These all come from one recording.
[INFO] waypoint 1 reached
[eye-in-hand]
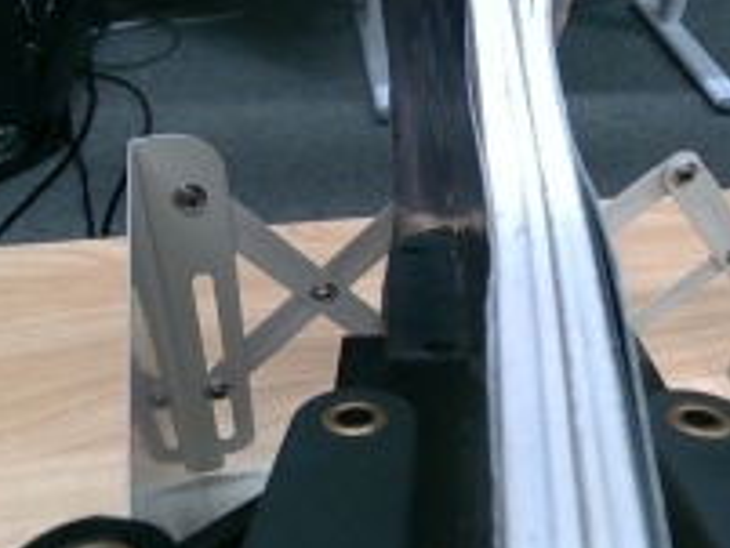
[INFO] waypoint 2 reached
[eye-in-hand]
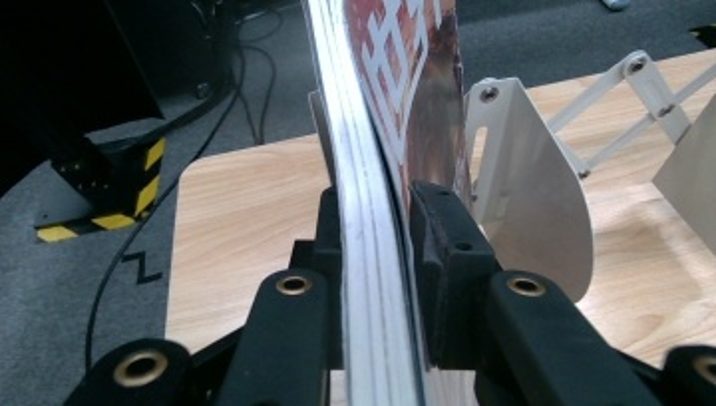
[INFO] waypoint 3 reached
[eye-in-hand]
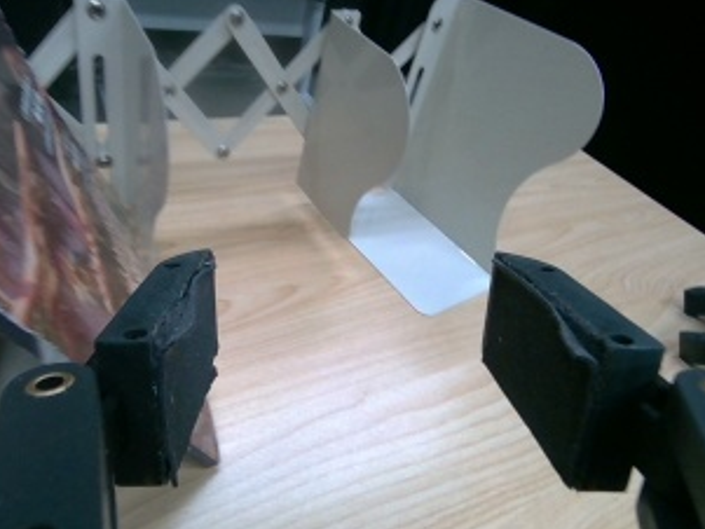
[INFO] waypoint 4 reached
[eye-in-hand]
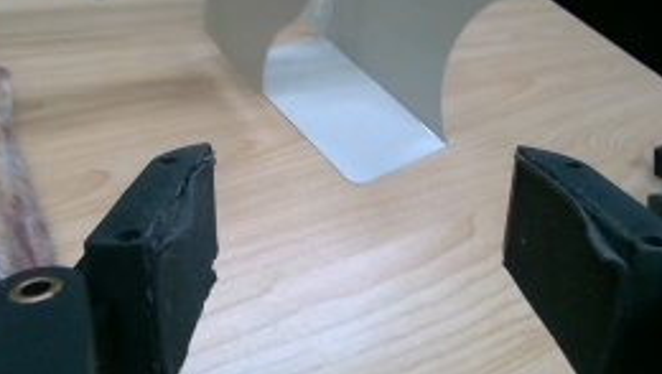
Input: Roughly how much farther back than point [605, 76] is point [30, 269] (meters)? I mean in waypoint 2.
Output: 0.9 meters.
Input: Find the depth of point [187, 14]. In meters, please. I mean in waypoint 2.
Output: 1.2 meters.
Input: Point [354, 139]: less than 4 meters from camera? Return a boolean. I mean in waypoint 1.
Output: True
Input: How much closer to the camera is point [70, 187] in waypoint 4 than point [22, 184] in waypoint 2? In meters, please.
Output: 1.0 meters.
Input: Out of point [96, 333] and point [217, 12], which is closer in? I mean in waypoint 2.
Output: Point [96, 333].
